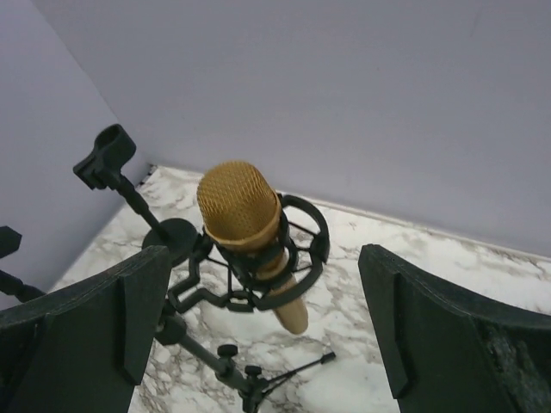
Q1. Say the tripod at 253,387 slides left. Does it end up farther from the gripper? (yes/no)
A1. Yes

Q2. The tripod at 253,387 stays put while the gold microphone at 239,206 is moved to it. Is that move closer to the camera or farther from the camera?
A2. Farther

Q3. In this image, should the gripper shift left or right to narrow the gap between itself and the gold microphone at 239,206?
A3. Left

